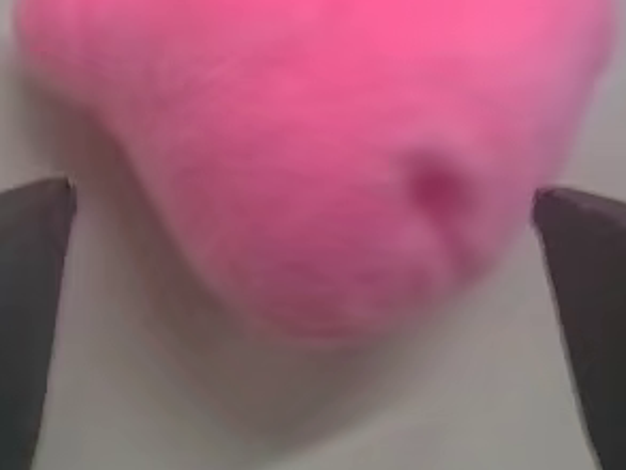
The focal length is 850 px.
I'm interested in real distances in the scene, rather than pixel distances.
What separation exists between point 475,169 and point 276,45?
1.13 inches

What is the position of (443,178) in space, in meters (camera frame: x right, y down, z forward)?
(0.016, -0.007, 0.103)

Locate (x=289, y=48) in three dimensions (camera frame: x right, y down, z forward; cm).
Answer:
(-0.3, -2.3, 10.2)

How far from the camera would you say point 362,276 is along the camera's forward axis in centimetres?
10.1

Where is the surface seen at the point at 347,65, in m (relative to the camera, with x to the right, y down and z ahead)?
(0.004, -0.021, 0.101)

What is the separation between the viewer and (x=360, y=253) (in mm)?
100

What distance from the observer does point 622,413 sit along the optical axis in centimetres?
8.4

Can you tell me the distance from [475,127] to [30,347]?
0.189 feet

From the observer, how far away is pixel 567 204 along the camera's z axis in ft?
0.312

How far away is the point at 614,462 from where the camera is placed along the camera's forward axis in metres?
0.085

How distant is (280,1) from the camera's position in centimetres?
10.4

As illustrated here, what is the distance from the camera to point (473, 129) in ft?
0.341

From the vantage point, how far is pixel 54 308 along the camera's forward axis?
91 mm

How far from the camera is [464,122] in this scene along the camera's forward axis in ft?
0.339
